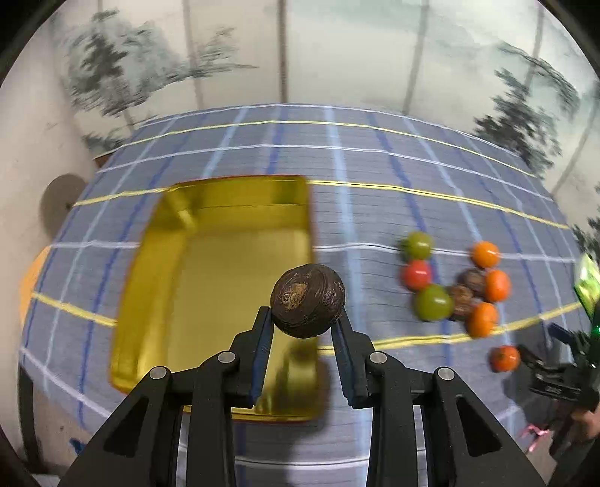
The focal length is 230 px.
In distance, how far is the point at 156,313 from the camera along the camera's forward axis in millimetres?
202

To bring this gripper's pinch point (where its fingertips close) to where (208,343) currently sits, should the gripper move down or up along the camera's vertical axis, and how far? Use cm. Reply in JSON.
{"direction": "down", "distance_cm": 4.9}

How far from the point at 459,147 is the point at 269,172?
18.63 inches

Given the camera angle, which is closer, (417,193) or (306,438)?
(306,438)

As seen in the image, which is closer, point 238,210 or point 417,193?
point 238,210

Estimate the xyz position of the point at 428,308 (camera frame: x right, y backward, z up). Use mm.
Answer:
(120, -188, -51)

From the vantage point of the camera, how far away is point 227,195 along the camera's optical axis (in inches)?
10.37

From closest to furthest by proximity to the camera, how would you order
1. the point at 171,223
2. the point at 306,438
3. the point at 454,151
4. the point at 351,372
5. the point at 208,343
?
the point at 351,372 < the point at 306,438 < the point at 208,343 < the point at 171,223 < the point at 454,151

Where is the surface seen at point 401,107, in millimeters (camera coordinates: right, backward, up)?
(412, -735, 595)

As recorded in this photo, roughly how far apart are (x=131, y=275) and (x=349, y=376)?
0.677 feet

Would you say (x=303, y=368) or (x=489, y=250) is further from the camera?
(x=489, y=250)

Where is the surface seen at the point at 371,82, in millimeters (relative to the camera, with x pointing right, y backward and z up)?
(271, -669, 651)

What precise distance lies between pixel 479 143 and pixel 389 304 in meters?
0.636

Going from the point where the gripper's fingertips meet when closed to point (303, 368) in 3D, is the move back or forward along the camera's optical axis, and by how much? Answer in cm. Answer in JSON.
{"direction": "forward", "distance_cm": 5.1}

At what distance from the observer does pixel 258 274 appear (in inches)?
9.15

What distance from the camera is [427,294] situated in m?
0.192

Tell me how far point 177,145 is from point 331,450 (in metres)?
0.547

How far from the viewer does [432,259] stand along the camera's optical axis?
24.4 cm

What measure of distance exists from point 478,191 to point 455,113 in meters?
0.644

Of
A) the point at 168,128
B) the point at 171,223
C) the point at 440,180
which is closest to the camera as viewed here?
the point at 171,223

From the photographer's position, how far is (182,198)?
25.7cm

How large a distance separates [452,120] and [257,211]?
95.2cm

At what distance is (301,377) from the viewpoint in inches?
6.95

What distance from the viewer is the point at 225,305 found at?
21.2 centimetres

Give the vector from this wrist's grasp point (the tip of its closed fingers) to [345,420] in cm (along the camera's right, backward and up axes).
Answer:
(3.8, -2.4, -10.6)

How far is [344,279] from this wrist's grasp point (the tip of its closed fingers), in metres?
0.107

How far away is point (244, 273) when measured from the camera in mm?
233
